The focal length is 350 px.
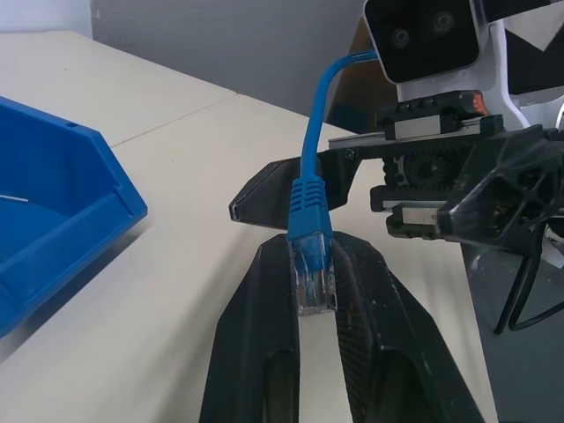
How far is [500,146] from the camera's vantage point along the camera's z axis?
10.3cm

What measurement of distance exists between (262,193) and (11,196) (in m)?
0.233

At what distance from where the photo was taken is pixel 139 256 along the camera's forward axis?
0.246 m

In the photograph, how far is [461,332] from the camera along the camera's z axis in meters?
0.278

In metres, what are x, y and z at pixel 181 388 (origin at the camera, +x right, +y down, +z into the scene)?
(-0.054, 0.094, 0.184)

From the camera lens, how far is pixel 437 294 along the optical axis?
31.1 cm

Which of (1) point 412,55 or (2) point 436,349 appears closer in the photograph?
(2) point 436,349

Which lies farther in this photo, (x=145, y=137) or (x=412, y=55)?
(x=145, y=137)

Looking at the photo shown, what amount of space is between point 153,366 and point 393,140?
171 mm

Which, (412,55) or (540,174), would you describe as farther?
(412,55)

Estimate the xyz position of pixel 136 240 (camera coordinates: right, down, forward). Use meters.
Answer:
(-0.108, 0.020, 0.257)

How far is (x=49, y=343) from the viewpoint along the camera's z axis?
18.3cm

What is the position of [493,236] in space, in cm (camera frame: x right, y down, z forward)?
(6.2, 0.7, 10.1)

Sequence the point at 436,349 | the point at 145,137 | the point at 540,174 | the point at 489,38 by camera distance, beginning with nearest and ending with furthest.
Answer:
the point at 436,349 < the point at 540,174 < the point at 489,38 < the point at 145,137

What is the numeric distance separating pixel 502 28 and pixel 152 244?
0.242 m

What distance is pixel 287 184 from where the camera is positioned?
147 mm

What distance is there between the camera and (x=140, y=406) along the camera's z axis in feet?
0.560

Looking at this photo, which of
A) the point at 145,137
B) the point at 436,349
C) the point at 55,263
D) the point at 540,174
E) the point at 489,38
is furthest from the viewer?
the point at 145,137

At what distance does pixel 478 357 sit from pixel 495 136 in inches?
8.29

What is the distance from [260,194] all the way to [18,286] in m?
0.131

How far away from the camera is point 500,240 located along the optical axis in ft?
0.335

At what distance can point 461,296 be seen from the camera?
318 mm

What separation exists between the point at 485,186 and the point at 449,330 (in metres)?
0.222
